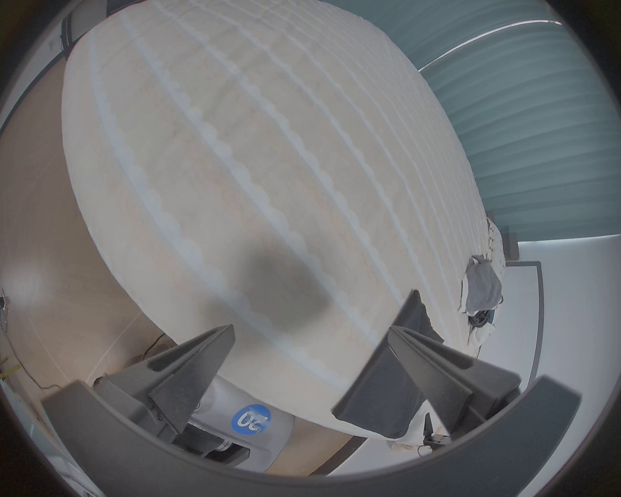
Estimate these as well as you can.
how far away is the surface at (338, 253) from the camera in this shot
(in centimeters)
18.5 cm
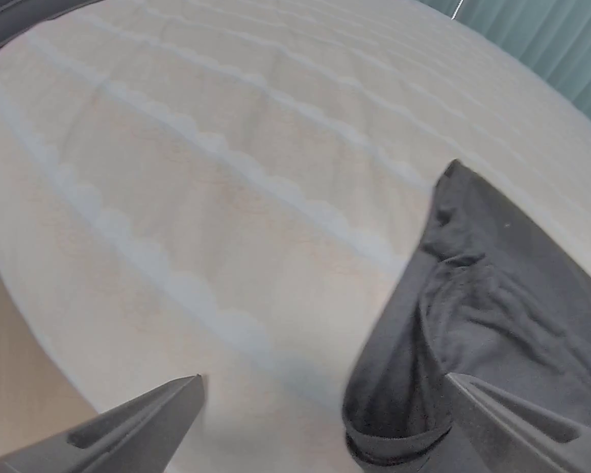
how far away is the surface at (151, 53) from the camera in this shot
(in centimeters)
21.3 cm
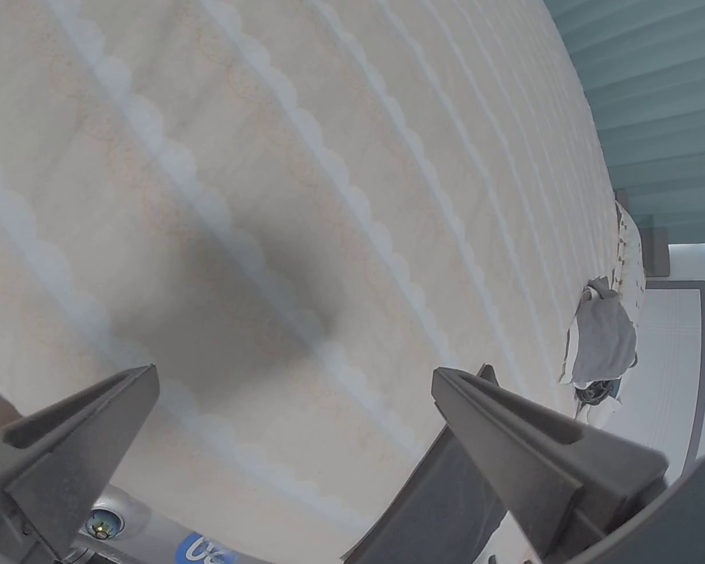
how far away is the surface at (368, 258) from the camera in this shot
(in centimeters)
19.6 cm
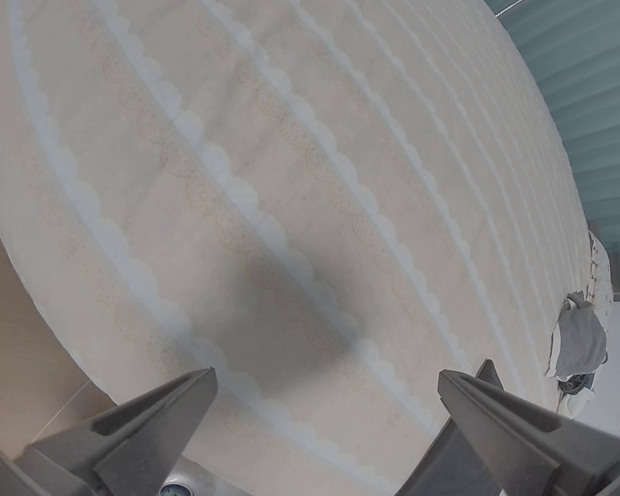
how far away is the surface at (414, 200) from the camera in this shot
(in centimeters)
20.3 cm
